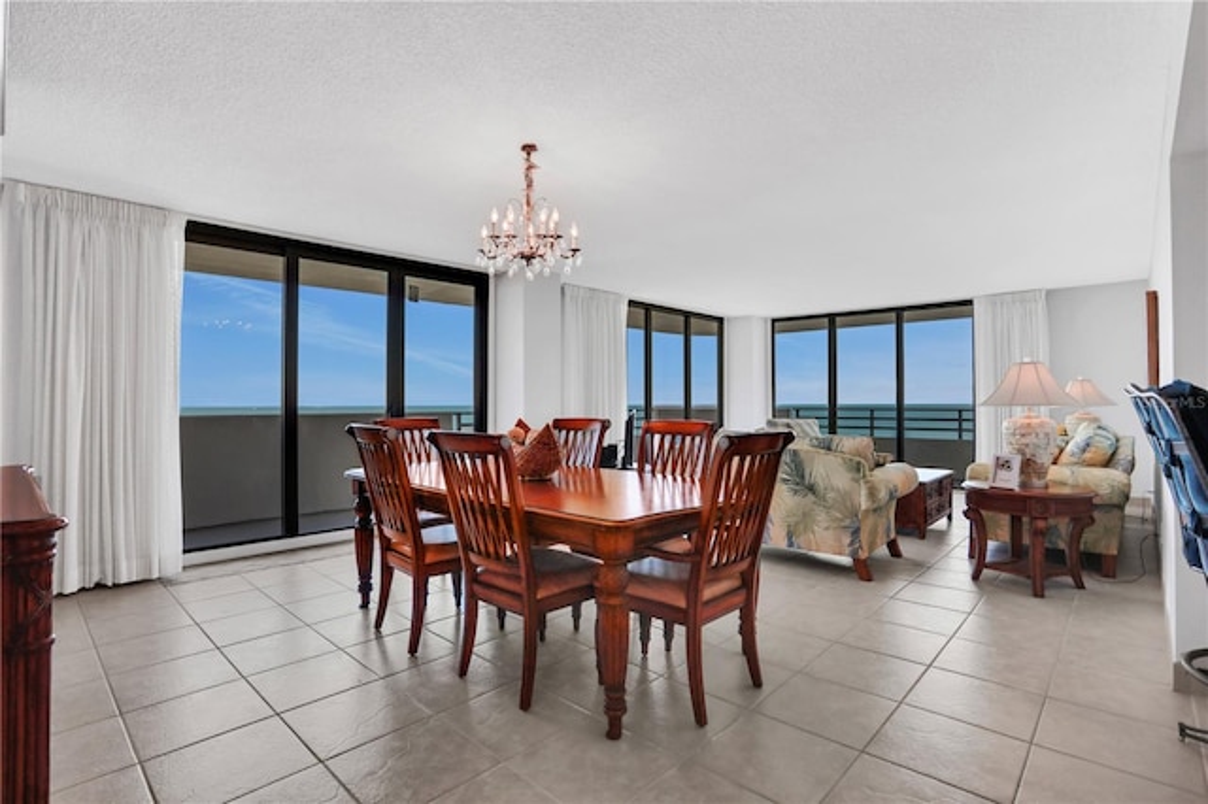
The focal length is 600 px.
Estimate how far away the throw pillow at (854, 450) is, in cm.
392.8
